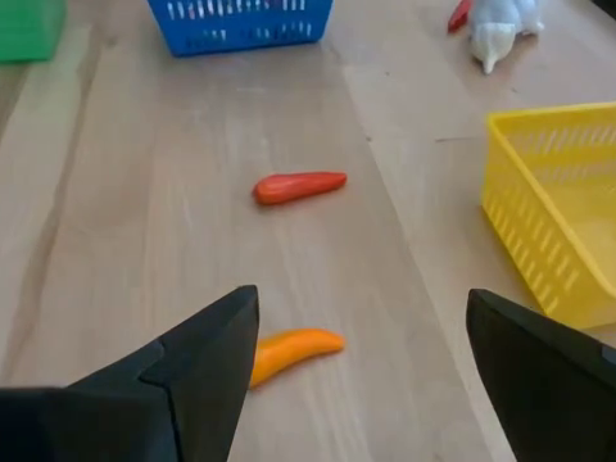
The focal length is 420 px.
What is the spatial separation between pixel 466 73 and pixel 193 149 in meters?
0.227

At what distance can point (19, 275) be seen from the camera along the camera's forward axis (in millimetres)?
210

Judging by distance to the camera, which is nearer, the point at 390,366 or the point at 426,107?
the point at 390,366

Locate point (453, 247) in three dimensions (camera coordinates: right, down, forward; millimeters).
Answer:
(80, 9, 226)

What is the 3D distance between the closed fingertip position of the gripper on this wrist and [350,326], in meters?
0.091

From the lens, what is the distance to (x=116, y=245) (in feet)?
0.731

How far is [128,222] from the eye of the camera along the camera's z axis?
0.232m

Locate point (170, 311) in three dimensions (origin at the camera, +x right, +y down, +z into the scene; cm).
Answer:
(-6.5, 3.8, 19.9)

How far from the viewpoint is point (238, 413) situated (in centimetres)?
9.2

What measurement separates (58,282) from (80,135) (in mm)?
115

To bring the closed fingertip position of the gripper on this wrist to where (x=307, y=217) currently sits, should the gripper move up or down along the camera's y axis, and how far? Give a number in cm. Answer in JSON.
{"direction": "up", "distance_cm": 2.7}

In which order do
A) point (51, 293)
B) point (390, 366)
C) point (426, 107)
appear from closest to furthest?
point (390, 366), point (51, 293), point (426, 107)

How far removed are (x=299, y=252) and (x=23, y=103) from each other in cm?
22.9

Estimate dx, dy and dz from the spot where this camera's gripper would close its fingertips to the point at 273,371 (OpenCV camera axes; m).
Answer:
(-0.029, 0.040, 0.067)

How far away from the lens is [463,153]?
0.901 feet

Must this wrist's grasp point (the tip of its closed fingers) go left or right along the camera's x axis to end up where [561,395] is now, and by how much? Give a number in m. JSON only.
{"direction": "right", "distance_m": 0.028}

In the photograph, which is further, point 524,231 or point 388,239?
point 388,239

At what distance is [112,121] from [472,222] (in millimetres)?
243

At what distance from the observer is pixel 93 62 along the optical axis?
0.329 meters

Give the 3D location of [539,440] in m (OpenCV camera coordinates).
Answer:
(0.043, 0.039, 0.074)

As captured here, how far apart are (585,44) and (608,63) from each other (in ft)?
0.110

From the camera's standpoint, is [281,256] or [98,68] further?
[98,68]

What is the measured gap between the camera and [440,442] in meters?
0.164

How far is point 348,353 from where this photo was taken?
0.615 feet

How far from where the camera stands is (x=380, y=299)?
205 mm

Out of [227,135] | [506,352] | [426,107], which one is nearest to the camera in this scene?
[506,352]

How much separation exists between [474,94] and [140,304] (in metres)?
0.278
